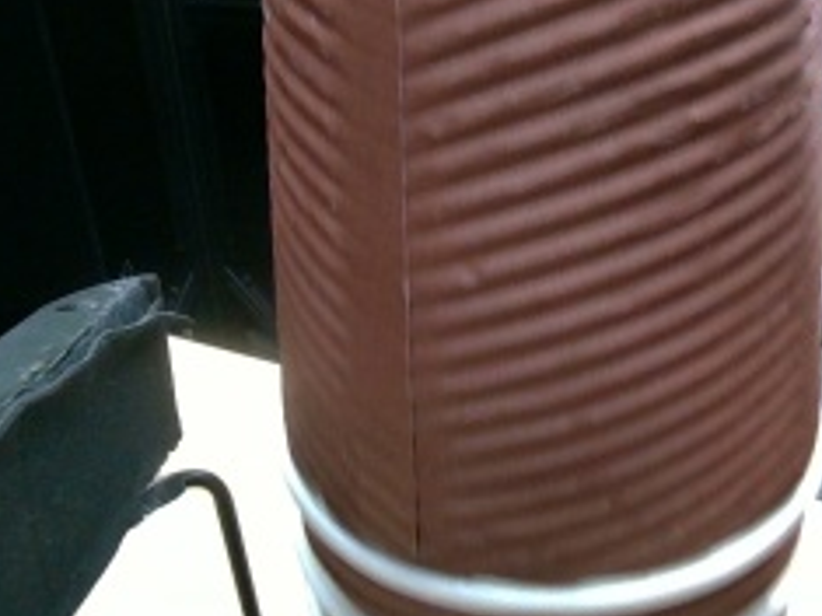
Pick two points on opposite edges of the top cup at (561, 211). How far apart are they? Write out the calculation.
Real span ≈ 6.5 cm
Edges: (274, 211), (816, 211)
Span in pixels = 816 − 274 = 542 px
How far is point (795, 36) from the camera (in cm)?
8.1
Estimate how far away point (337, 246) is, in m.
0.085
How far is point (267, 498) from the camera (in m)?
0.428
